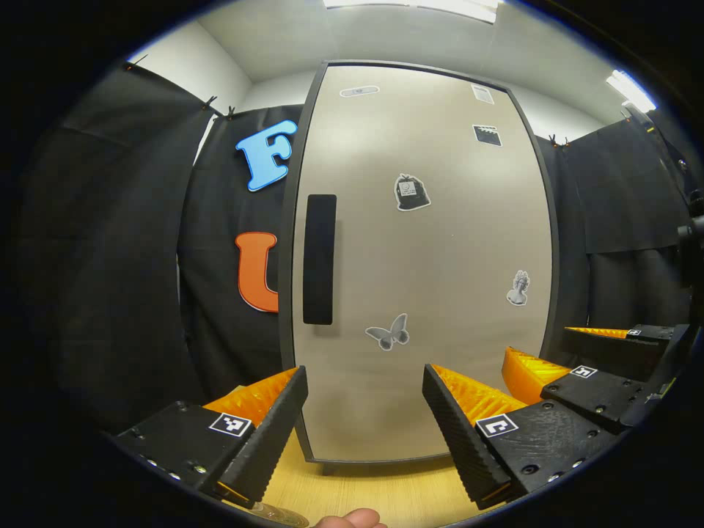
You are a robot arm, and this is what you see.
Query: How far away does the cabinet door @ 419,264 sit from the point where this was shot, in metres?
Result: approx. 0.247 metres
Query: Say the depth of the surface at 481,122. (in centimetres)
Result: approx. 24.8 centimetres
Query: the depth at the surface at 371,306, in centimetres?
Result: approx. 24.8 centimetres
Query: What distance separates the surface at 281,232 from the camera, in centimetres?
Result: approx. 26.0 centimetres
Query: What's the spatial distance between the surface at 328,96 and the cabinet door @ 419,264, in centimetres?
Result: approx. 30.8 centimetres
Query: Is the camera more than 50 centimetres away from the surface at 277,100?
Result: yes
